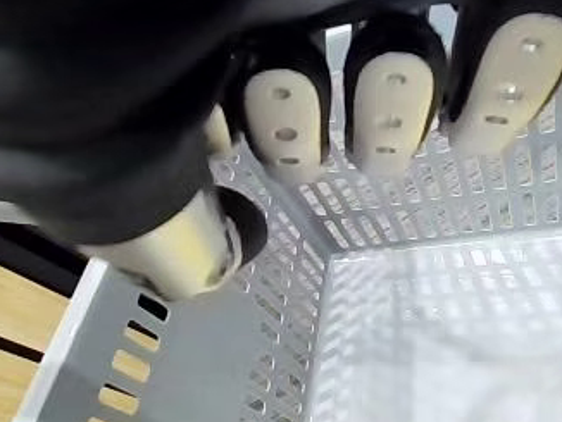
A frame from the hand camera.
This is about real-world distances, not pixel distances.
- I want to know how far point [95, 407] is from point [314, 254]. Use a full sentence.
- Measured in 3D, the distance from point [95, 407] to point [314, 254] is 22.9 cm.
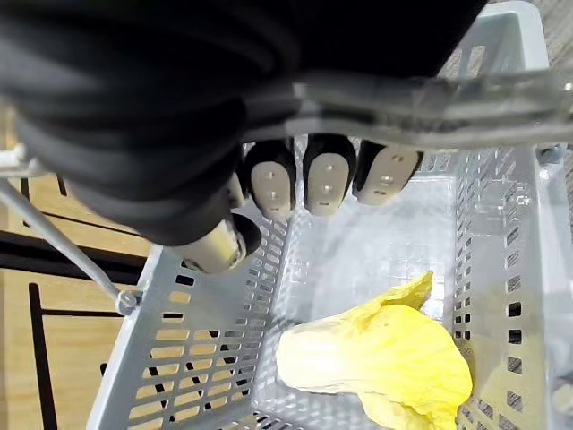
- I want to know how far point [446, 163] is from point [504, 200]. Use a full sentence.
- Measured in 3D, the distance from point [446, 163] to point [504, 200] is 16.8 cm.
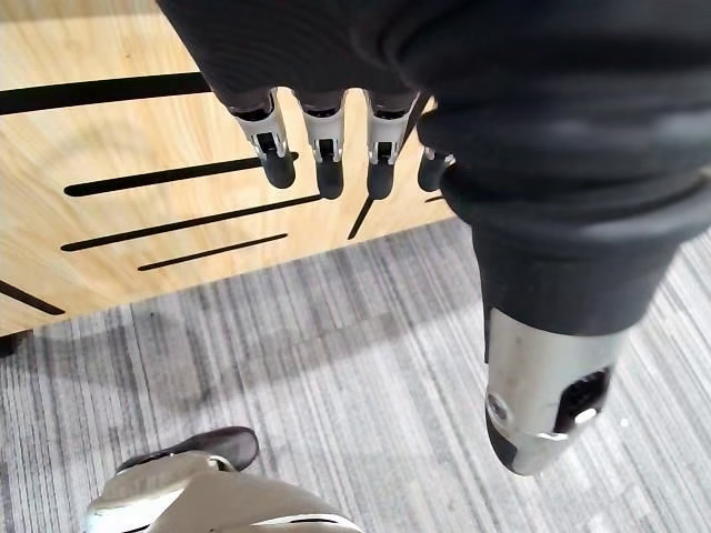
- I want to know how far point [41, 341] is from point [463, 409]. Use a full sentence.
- Measured in 3D, the distance from point [41, 341] to point [463, 409] is 75.5 cm.
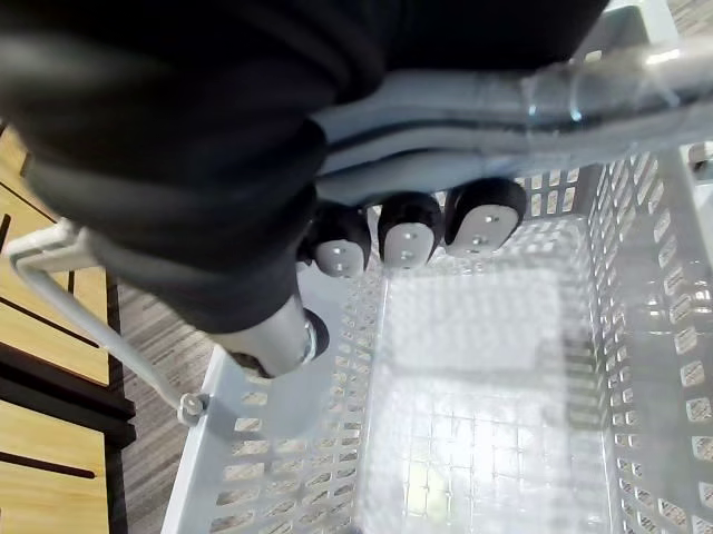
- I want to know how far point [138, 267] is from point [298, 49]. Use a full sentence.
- Measured in 3D, the distance from point [138, 267] to point [298, 49] is 4.8 cm.
